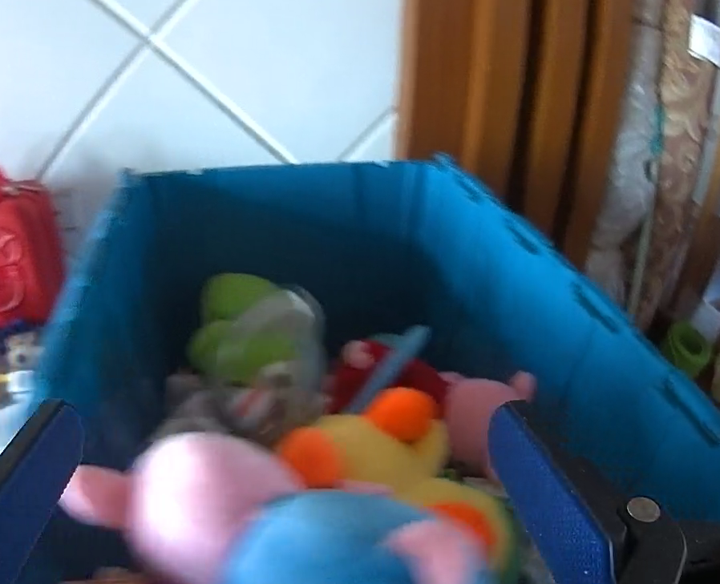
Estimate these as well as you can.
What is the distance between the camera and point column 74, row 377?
Its depth is about 0.280 m.
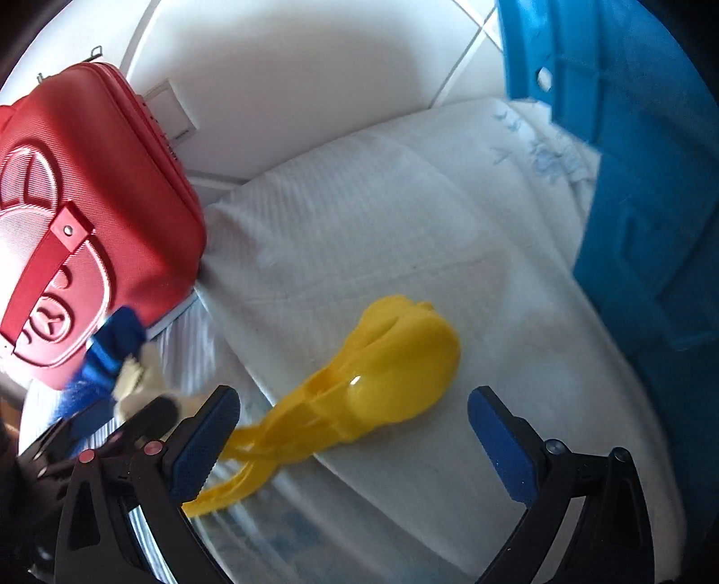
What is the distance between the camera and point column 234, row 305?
Its depth is about 0.181 m.
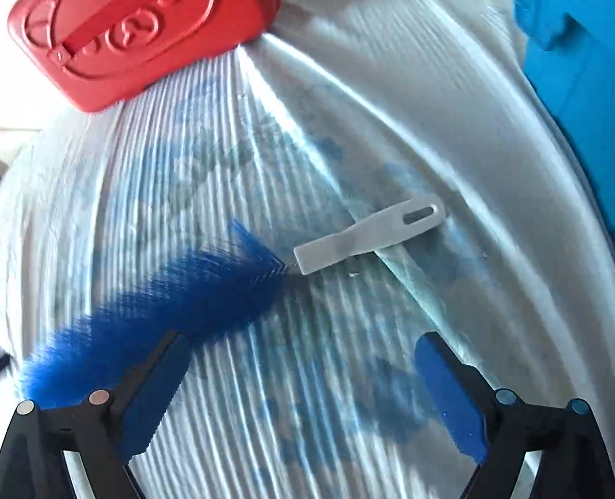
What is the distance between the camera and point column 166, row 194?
Its depth is about 0.161 m.
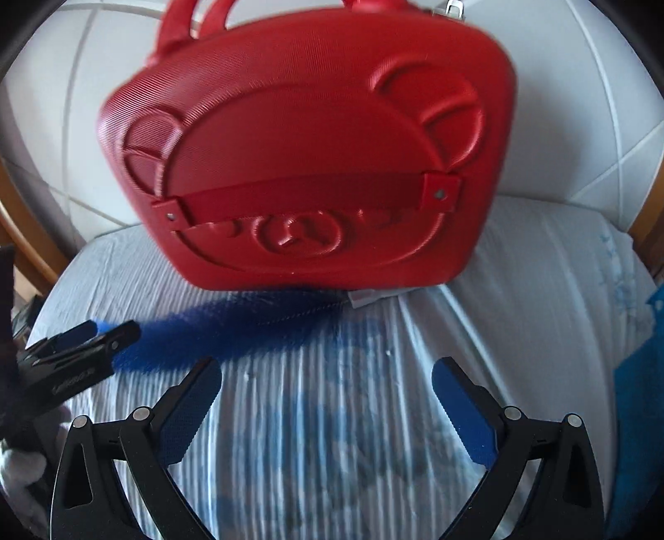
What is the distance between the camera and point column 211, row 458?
Its depth is about 0.160 m.
